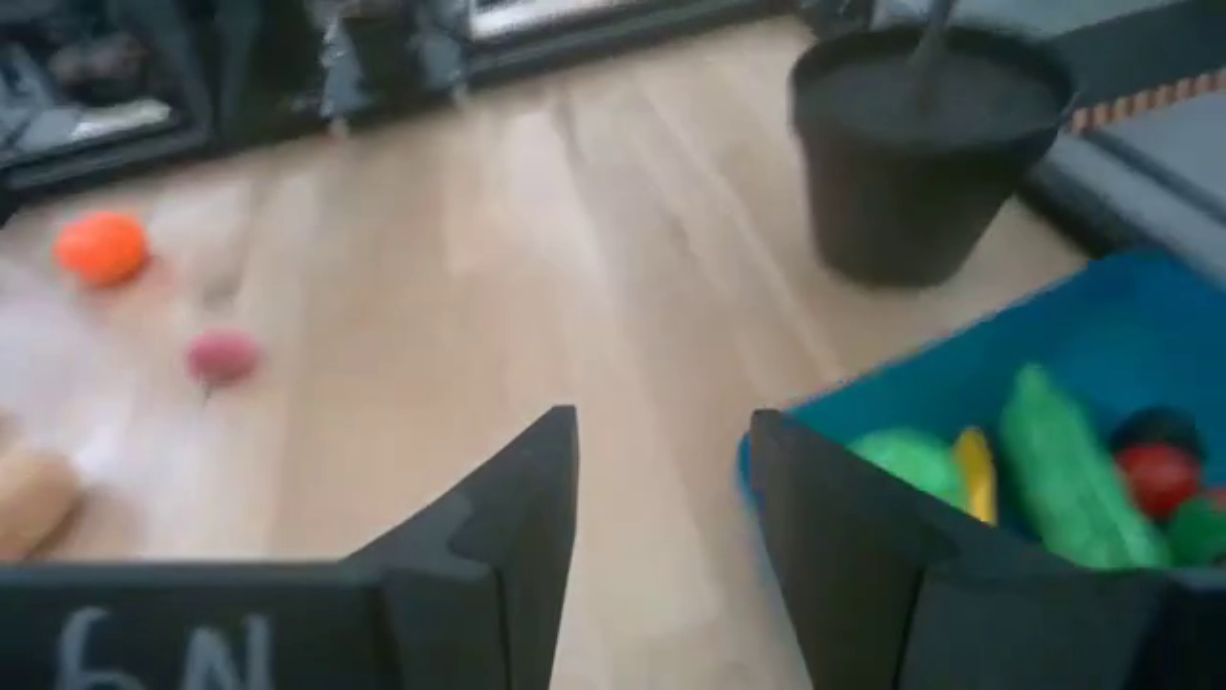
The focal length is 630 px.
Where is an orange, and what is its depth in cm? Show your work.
Position in the image: (100, 242)
Edge pixels: (100, 213), (100, 286)
Apparent span = 286 - 213 = 73 px
Actual span: about 5.2 cm
Distance from the camera = focal length * actual span / apparent span = 630 * 5.2 / 73 = 44.9 cm
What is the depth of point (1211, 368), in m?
0.228
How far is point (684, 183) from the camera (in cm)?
41.8
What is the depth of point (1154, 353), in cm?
24.3
